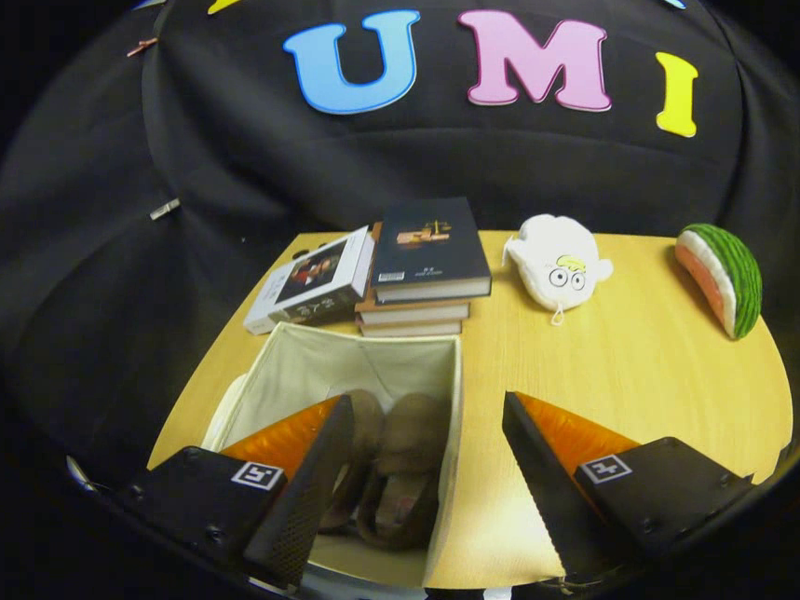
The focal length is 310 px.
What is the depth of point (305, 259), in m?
0.593
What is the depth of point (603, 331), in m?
0.443
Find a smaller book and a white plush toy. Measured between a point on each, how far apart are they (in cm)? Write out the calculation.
Smaller book: pixel (444, 328), depth ≈ 47.8 cm
White plush toy: pixel (552, 251), depth ≈ 47.0 cm
Offset in the image plane ≈ 22.7 cm
Depth offset = 47.8 - 47.0 = 0.8 cm
Total distance = √(offset in the image plane² + depth offset²) = √(22.7² + 0.8²) = 22.7 cm
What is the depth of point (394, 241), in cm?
51.0
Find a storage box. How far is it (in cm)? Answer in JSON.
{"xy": [316, 362], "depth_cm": 33.5}
